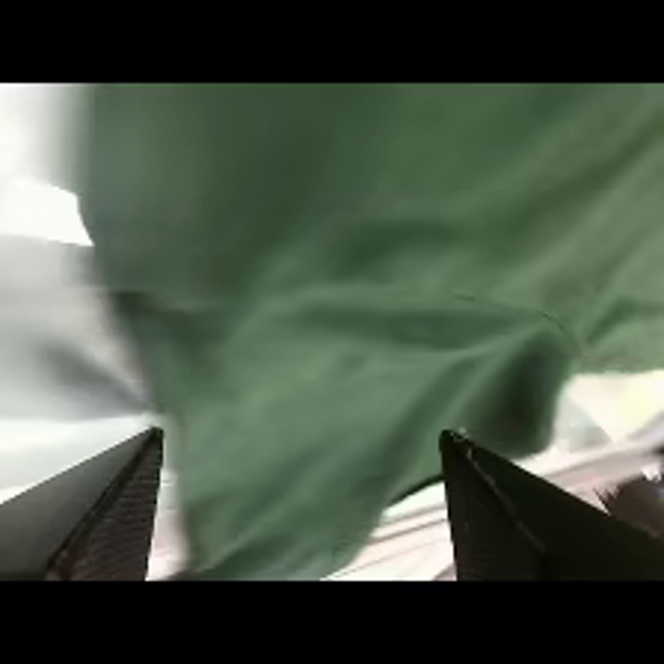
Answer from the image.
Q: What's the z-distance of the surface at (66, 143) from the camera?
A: 13.4 cm
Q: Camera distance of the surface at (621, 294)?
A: 29.3 cm
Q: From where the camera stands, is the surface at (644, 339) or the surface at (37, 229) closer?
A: the surface at (37, 229)
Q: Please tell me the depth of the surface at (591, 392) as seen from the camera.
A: 37.7 cm
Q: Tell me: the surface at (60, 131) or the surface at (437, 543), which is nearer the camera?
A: the surface at (60, 131)
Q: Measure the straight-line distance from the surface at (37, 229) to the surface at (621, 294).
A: 23.5 cm
